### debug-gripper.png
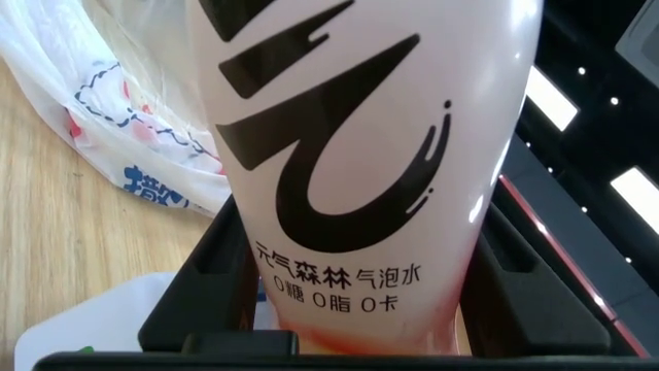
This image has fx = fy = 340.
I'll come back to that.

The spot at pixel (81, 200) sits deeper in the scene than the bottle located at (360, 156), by 0.130m.
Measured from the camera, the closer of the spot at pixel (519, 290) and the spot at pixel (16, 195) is the spot at pixel (519, 290).
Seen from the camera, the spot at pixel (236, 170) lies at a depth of 0.069m.
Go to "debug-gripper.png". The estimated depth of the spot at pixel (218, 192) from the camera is 0.241m.
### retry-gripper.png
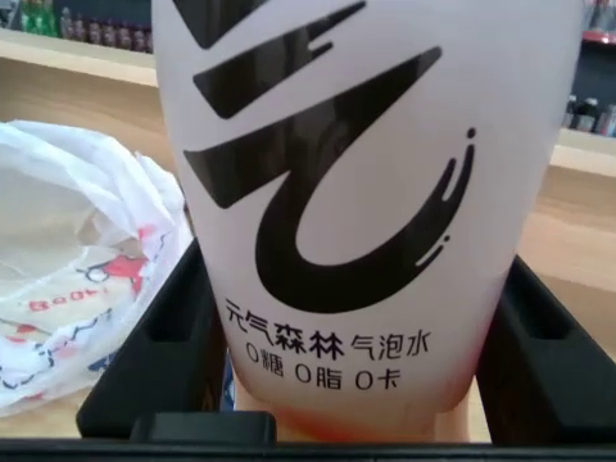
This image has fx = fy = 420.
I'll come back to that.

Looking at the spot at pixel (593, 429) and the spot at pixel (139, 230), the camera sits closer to the spot at pixel (593, 429).
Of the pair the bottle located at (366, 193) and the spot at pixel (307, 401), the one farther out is the spot at pixel (307, 401).
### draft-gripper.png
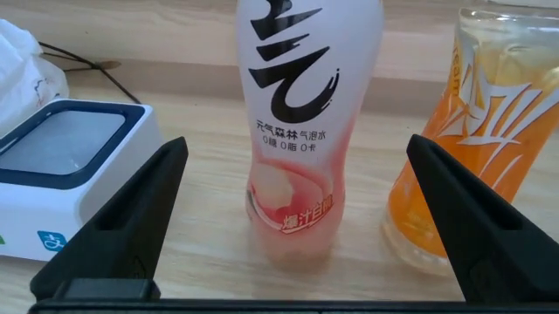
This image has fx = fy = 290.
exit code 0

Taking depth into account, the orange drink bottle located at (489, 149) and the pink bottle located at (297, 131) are 0.096m apart.
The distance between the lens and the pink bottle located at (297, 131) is 0.132m.
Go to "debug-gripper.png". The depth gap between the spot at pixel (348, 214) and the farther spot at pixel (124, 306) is 0.111m.
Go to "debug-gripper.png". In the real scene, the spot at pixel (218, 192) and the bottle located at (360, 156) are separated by 0.203m, point to point.
